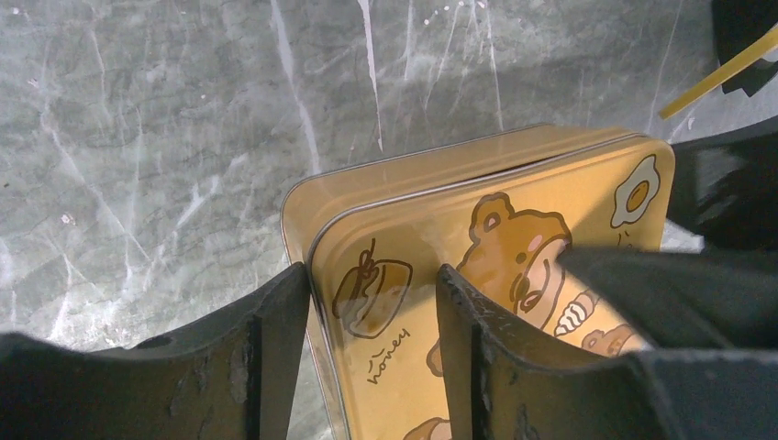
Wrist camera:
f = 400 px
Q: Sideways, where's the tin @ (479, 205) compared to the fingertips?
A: Right by 4.0 cm
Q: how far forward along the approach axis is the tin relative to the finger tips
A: About 1.7 cm
